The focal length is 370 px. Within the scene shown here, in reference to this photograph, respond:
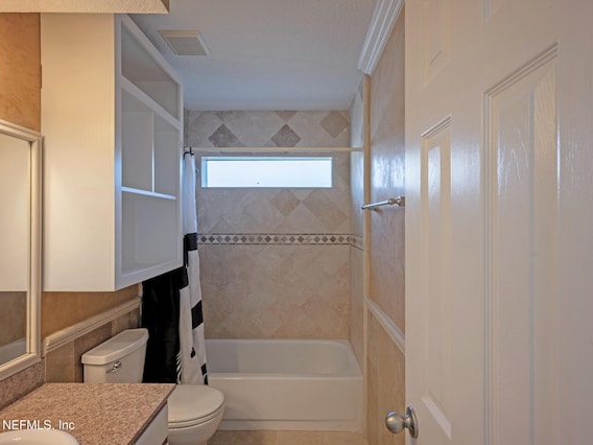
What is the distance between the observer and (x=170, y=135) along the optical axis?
2.26m

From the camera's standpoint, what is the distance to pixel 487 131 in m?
0.56

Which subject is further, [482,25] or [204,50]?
[204,50]

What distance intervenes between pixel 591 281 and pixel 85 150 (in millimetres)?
1638

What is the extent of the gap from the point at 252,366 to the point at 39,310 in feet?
6.93

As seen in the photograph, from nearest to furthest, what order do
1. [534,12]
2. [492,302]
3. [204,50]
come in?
[534,12] → [492,302] → [204,50]

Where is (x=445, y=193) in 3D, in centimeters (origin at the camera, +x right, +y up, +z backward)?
(29, 6, -72)

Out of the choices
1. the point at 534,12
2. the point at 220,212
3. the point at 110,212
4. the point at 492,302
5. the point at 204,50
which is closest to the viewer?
the point at 534,12

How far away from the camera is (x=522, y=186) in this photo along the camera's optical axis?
48 cm

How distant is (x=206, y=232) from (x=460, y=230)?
9.42ft

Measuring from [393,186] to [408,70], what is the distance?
86cm

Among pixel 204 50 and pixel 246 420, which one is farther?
pixel 246 420

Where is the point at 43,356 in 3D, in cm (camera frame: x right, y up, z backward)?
(-100, -53, -144)

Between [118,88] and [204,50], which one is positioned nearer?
[118,88]

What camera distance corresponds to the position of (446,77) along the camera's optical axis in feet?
2.32

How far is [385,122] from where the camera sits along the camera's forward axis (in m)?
1.92

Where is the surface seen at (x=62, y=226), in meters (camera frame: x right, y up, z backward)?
(-0.95, -0.01, -1.47)

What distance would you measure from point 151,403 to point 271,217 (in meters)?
2.10

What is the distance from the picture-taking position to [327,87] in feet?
8.87

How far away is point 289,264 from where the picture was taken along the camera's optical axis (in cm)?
327

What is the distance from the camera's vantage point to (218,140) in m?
3.29

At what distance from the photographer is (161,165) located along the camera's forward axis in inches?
89.6

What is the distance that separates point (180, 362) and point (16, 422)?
4.05 feet
